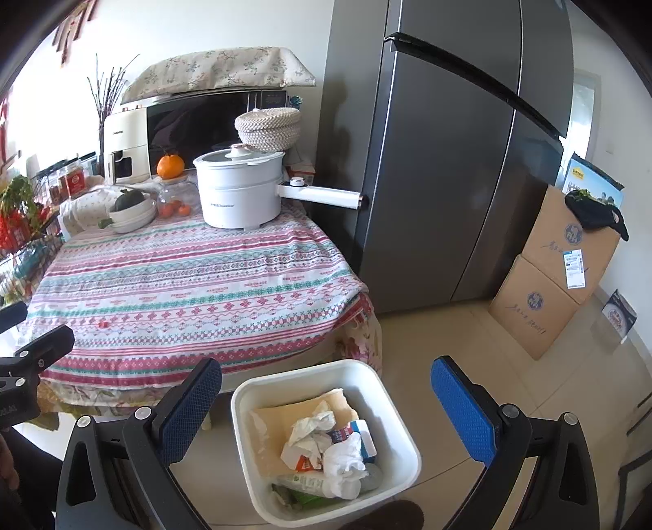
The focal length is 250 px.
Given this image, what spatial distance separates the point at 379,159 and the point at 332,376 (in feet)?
1.44

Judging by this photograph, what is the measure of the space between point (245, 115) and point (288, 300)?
50.3 centimetres

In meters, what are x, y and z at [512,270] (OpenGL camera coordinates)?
(0.712, 0.065, -0.776)

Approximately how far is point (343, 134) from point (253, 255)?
0.47 meters

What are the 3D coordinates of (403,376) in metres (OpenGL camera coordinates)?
(0.215, -0.253, -0.657)

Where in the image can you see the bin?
(397, 412)

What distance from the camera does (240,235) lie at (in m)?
0.57

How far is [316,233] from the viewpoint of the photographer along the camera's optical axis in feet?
1.97

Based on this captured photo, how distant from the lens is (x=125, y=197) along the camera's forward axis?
0.53 m

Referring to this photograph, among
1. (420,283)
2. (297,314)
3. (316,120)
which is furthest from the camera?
(316,120)

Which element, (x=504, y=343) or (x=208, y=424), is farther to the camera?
(x=504, y=343)

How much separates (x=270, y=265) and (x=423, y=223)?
0.40 meters

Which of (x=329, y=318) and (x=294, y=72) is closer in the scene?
(x=329, y=318)

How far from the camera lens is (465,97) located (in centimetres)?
39.6

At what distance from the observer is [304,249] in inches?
20.99

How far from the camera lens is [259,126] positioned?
0.48m

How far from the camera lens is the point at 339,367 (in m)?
0.38

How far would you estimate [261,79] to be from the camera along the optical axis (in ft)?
1.67
